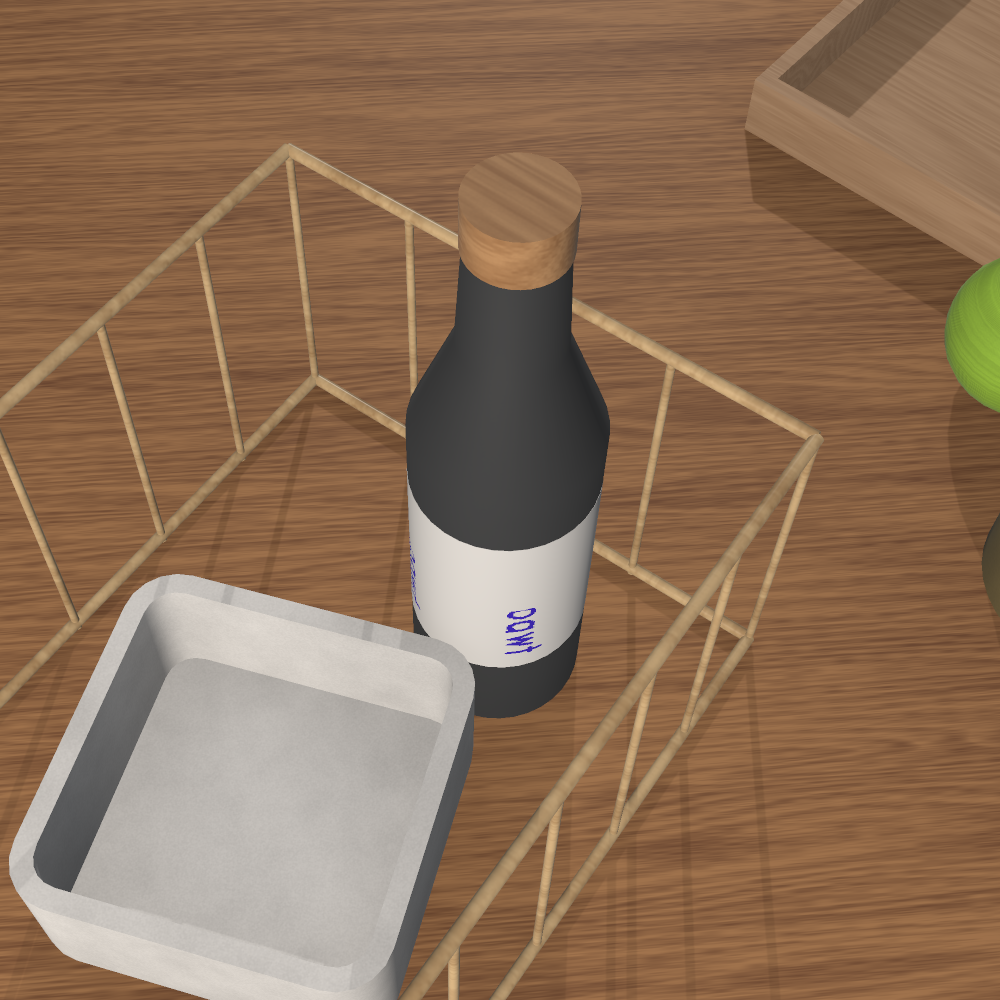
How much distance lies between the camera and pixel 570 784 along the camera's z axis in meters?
0.398

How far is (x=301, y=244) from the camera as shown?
0.561m

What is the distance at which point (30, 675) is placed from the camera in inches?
21.72

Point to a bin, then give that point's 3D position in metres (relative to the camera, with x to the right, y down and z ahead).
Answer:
[250,798], at (-0.085, 0.102, 0.529)

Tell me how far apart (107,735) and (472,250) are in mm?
227

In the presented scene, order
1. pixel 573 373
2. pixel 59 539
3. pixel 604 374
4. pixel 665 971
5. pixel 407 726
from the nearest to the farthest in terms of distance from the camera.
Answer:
pixel 573 373, pixel 665 971, pixel 407 726, pixel 59 539, pixel 604 374

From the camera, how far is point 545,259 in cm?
37.3

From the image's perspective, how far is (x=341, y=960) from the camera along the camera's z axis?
1.640 ft

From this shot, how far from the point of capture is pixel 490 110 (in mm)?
721

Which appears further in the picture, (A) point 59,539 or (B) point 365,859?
(A) point 59,539

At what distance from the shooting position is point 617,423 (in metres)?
0.624

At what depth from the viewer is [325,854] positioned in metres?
0.519

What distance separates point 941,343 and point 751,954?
27.9 cm

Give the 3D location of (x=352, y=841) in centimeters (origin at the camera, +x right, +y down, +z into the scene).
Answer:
(-5.0, 11.5, 52.2)

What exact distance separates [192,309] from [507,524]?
0.261 meters

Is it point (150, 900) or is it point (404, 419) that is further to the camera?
point (404, 419)

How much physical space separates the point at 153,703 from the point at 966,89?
47.3 centimetres

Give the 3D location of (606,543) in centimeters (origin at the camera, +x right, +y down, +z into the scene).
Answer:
(4.1, 1.7, 59.3)
